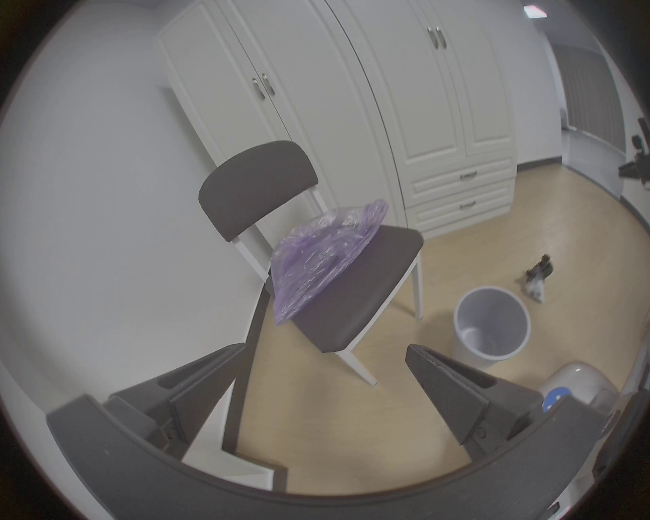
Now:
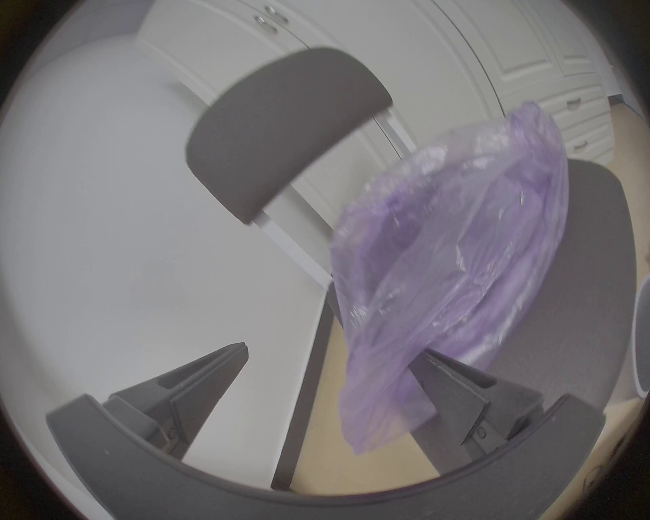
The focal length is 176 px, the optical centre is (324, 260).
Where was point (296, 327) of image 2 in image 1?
[236, 317]
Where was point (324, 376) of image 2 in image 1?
[256, 358]
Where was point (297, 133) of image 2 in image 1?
[263, 198]
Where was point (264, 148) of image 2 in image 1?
[245, 204]
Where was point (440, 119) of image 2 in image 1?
[354, 185]
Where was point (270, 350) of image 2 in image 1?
[217, 332]
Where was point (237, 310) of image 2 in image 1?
[195, 298]
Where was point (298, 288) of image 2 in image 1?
[239, 288]
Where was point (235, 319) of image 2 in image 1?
[193, 304]
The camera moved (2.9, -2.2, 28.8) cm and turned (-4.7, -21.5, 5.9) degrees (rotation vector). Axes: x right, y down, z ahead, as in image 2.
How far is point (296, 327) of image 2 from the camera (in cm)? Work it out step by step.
In image 1: (236, 317)
Lens distortion: too large to triangulate
Depth ≈ 72.1 cm
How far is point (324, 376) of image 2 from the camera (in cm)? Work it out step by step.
In image 1: (256, 358)
Lens distortion: too large to triangulate
Depth ≈ 68.8 cm
